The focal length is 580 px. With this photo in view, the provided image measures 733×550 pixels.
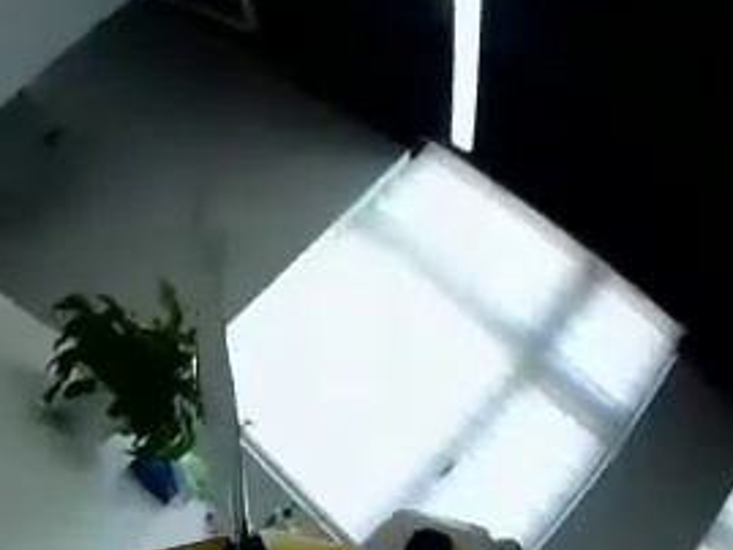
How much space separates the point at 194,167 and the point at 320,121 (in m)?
0.78

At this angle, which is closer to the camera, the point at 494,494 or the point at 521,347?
the point at 494,494

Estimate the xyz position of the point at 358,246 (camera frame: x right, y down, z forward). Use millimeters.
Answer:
(-41, -146, 2959)

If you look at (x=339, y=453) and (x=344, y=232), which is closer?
(x=339, y=453)

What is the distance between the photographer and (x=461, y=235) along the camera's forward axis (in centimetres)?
295.9

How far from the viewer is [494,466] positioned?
2456 millimetres

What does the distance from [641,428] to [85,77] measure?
13.233 ft

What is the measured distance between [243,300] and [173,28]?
7.378 feet

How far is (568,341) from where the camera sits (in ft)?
8.79

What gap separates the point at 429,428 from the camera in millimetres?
2547

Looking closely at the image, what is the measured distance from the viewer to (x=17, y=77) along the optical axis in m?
2.65

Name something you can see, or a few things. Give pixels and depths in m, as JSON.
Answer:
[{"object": "potted plant", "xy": [129, 377], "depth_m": 1.022}]

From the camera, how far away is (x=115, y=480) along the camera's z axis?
41.06 inches

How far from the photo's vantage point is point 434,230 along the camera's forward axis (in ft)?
9.78

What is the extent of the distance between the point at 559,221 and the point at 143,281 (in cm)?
222.7

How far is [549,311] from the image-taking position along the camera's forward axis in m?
2.76

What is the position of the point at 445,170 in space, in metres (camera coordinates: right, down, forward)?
(0.448, -0.569, 3.137)

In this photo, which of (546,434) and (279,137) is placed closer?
(546,434)
